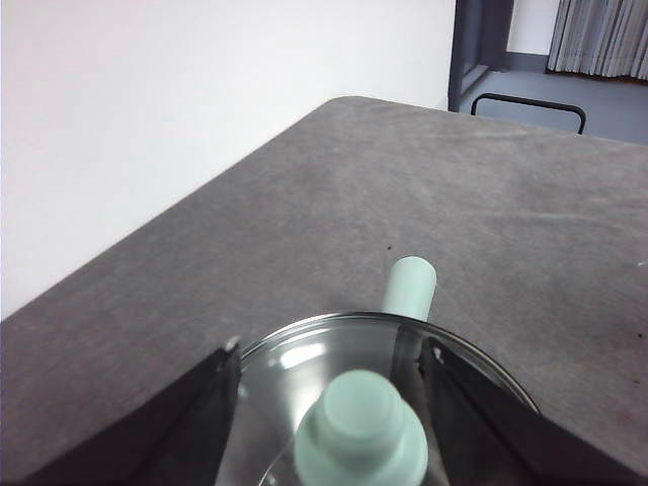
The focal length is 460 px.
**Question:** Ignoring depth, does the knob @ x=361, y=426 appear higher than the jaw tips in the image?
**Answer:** No.

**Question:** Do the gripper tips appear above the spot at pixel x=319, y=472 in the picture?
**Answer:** Yes.

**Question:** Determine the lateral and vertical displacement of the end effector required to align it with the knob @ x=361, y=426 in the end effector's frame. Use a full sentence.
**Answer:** Pointing the fingers straight at the knob @ x=361, y=426 calls for a shift of 9 millimetres right and 43 millimetres down.

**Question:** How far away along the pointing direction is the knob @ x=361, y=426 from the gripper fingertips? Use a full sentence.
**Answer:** Depth-wise, along the approach, the knob @ x=361, y=426 lies in front of the fingers by 21 millimetres.

